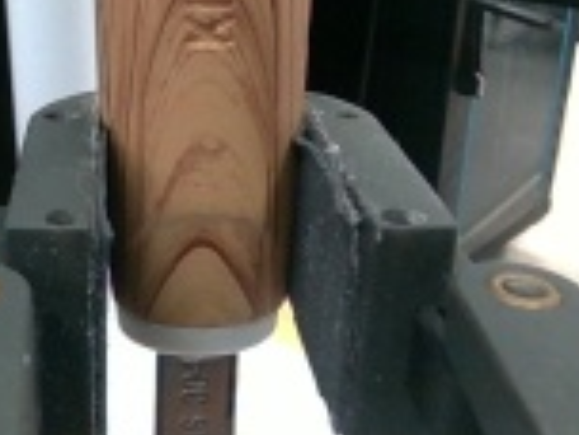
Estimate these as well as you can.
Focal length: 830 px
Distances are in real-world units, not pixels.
What is the direct line distance between the spot at pixel (x=439, y=291) and the spot at pixel (x=245, y=43)? -> A straight line from the spot at pixel (x=439, y=291) to the spot at pixel (x=245, y=43) would be 3.2 centimeters long.
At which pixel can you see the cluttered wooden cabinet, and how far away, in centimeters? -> No cluttered wooden cabinet in view, so I can't say.
What's the camera depth reading for the spot at pixel (x=150, y=223)? -> The depth at the spot at pixel (x=150, y=223) is 9.4 centimeters.
The wooden handle at (x=207, y=5) is how far from the camera? -> The camera's distance to the wooden handle at (x=207, y=5) comes out to 8.7 centimeters.
